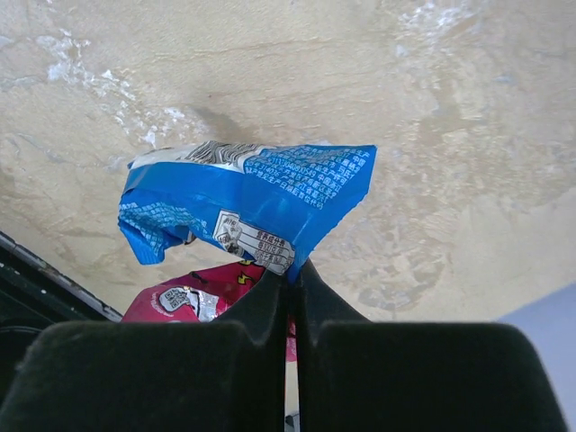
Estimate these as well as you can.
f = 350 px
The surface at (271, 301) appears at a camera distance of 4 in.
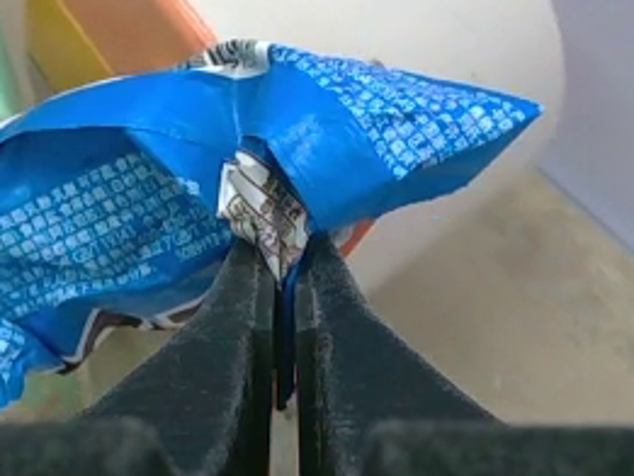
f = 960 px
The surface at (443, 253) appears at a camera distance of 26 in.
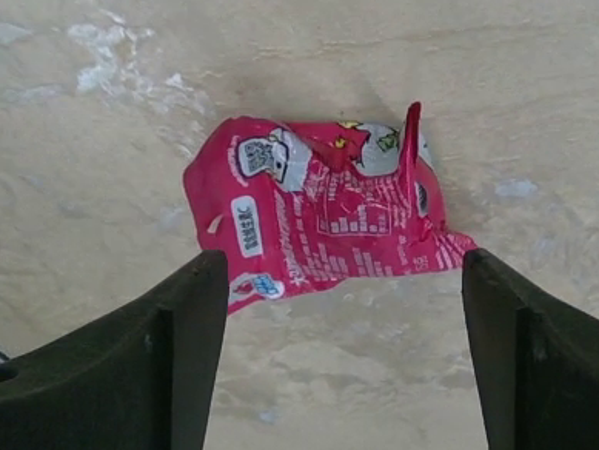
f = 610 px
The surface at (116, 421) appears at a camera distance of 3 in.
